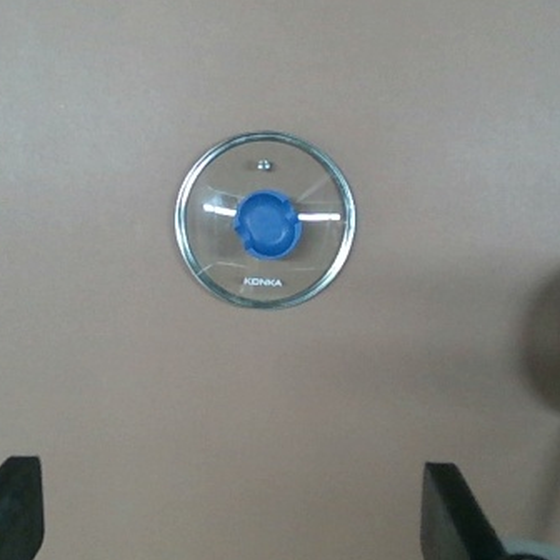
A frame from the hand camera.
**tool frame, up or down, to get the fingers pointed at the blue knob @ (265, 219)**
up

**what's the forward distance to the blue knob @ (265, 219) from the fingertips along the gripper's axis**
16 inches

